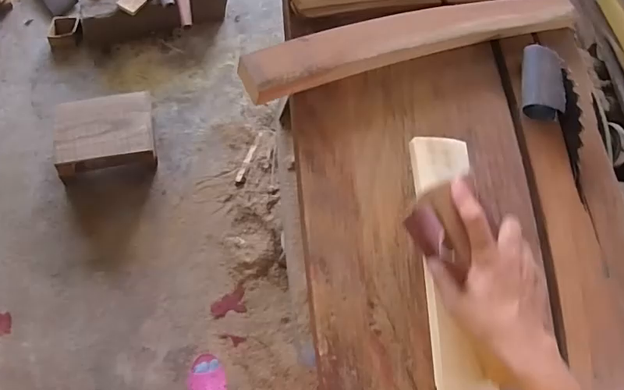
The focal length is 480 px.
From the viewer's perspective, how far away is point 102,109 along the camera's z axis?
3.930ft

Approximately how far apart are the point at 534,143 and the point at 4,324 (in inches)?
52.55

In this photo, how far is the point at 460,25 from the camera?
0.58 meters

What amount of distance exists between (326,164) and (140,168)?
960mm

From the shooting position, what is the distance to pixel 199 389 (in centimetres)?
112.0

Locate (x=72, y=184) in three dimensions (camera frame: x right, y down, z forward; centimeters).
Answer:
(-68.3, -4.9, 124.5)

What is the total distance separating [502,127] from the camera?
0.57 meters

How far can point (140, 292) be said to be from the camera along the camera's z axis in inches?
48.53

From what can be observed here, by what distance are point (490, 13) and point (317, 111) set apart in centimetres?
31.2

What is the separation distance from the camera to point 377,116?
52.5cm

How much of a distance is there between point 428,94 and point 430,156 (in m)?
0.10

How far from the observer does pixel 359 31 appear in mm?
534

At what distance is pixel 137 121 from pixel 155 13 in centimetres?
42.9

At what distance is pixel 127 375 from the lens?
44.42 inches

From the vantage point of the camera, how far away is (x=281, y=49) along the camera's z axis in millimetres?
481

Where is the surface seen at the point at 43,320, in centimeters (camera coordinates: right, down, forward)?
(-74.5, 31.5, 113.0)

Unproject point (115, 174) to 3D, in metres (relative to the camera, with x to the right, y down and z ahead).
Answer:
(-0.553, -0.069, 1.274)
